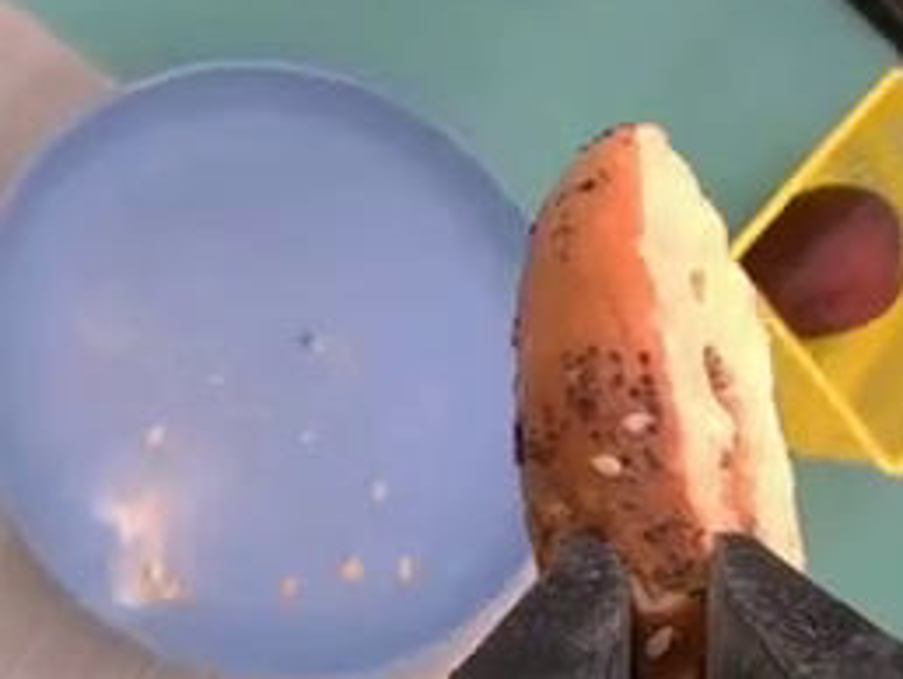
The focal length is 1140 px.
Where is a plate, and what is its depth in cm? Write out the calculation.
Pixel: (253, 372)
Endpoints: (240, 64), (247, 673)
Apparent span = √((247 - 240)² + (673 - 64)²) = 609 px
Physical span ≈ 19.2 cm
Distance from the camera = focal length × physical span / apparent span = 1140 × 19.2 / 609 = 35.9 cm
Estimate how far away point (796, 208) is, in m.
0.468
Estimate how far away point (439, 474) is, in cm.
39.8
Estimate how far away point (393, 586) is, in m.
0.379
